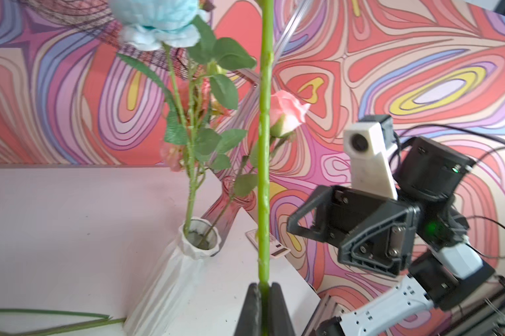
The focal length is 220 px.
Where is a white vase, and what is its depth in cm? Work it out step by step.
Pixel: (176, 276)
Edge pixels: (152, 272), (190, 295)
Apparent size = √((190 − 152)² + (295 − 272)²) = 44 px
Real size ≈ 7.1 cm
Distance = focal length × real size / apparent size = 220 × 7.1 / 44 = 35.5 cm
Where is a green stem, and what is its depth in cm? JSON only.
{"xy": [264, 299], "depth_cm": 8.3}
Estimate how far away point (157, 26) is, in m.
0.181
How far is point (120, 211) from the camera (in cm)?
59.6
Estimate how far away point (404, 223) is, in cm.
20.5
